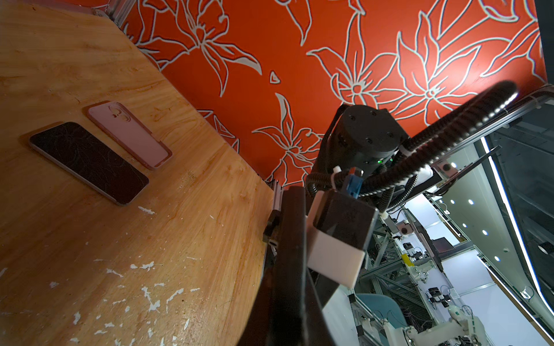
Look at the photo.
**Ranking the spot at pixel (208,282) and the spot at pixel (266,266) by distance from the camera, which comes out farther?**
the spot at pixel (266,266)

**distance camera the spot at pixel (177,251)**
about 35.6 cm

**Which is farther out, the spot at pixel (105,100) or the spot at pixel (168,115)?**
the spot at pixel (168,115)

**Estimate the extra distance from the camera to the spot at pixel (83,181) compared with the spot at pixel (381,116).**
about 10.0 cm

